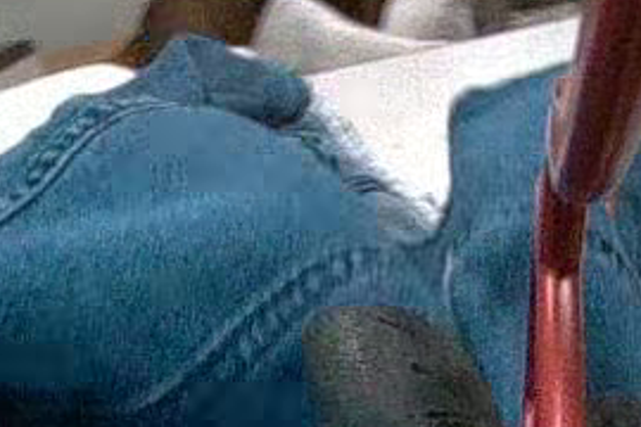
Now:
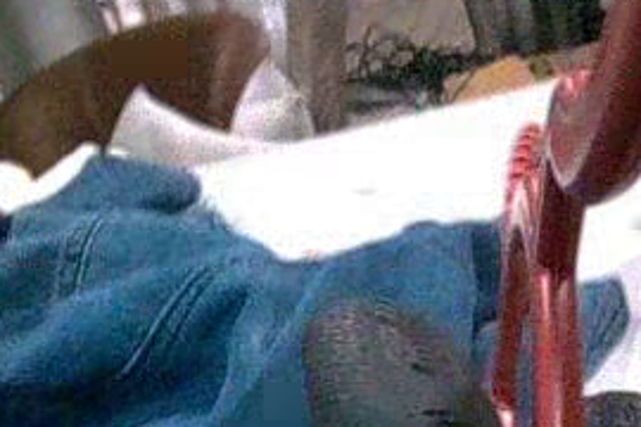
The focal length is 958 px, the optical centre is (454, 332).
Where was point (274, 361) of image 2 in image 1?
out of view
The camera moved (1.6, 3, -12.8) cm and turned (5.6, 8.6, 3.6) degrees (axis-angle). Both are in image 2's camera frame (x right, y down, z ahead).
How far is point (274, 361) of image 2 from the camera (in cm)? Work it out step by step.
Match in image 1: out of view, so can't triangulate
Estimated depth: about 28.9 cm
